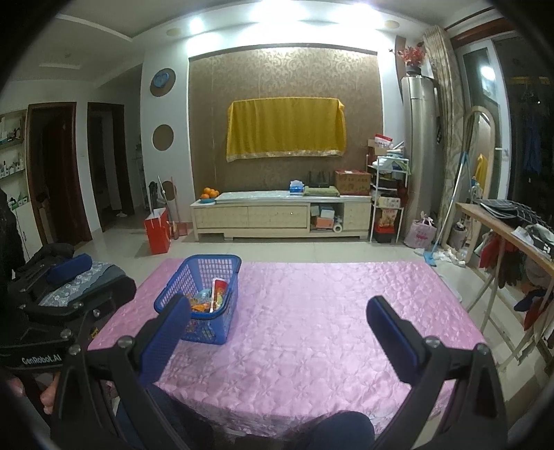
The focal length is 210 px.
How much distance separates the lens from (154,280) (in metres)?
0.687

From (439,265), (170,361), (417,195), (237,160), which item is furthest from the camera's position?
(237,160)

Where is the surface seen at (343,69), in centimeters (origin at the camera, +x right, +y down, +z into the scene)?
(66.3, -168.1, 158.8)

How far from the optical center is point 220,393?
32.6cm

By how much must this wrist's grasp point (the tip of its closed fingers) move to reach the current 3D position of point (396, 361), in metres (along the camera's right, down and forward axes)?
(0.054, 0.022, -0.055)

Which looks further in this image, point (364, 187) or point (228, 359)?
point (364, 187)

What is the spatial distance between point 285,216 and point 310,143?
2.454ft

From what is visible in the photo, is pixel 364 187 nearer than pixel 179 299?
No

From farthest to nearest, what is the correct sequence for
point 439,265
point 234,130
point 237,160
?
point 237,160 > point 234,130 > point 439,265

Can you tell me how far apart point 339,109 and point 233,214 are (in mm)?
1419

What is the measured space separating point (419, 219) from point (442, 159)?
668 mm

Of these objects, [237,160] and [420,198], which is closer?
[420,198]

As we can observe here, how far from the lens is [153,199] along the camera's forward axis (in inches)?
82.53

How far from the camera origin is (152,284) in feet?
2.186

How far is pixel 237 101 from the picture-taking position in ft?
5.684

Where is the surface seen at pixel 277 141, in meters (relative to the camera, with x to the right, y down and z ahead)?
(-0.003, -0.883, 1.871)

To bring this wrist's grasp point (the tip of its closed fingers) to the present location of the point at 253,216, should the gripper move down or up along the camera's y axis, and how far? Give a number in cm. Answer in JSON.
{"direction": "up", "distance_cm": 20.4}

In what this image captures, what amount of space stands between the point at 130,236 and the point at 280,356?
2.602 m

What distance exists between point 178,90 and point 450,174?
9.497 feet

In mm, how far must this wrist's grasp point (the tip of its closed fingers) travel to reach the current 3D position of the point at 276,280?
582

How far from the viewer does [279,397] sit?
32.3 cm

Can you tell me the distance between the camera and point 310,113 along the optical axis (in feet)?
5.720

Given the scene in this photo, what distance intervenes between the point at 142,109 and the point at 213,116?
3.212ft

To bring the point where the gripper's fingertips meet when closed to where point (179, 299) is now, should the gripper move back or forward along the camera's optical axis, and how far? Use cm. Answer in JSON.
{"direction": "back", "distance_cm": 2.4}

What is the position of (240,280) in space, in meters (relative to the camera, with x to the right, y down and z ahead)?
(-0.129, 0.155, 0.705)

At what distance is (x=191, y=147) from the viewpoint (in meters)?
2.009

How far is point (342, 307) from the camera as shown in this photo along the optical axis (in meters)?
0.562
